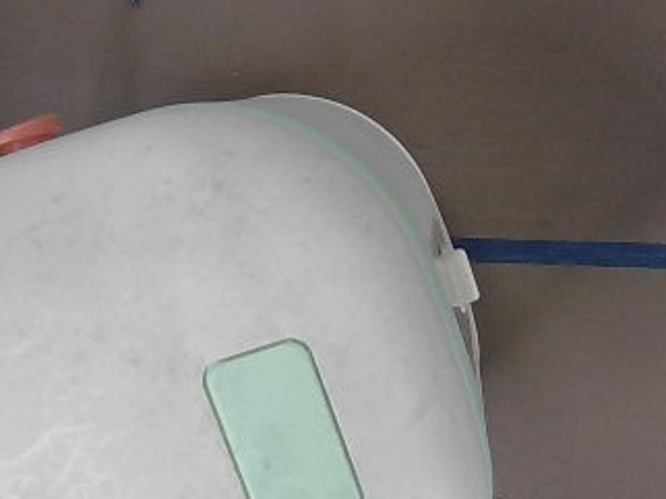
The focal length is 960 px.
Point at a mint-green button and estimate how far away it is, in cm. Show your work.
Pixel: (267, 392)
Opposite edges: (231, 459), (336, 421)
Apparent span = √((336 - 231)² + (459 - 421)²) = 112 px
Actual span ≈ 2.6 cm
Depth = focal length × actual span / apparent span = 960 × 2.6 / 112 = 22.3 cm
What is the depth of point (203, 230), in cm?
21.4
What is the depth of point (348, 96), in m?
0.388
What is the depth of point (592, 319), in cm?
39.4
